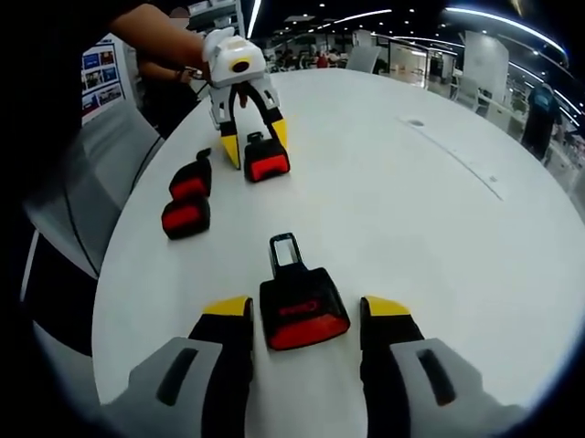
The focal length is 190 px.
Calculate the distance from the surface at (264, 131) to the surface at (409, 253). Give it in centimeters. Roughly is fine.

33 cm

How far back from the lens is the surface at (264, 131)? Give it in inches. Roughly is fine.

14 in

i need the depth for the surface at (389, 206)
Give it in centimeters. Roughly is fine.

18 cm

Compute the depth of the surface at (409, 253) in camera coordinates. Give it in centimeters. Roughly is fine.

15 cm

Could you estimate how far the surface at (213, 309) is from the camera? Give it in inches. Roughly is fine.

3 in

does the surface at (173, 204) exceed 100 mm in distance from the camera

yep

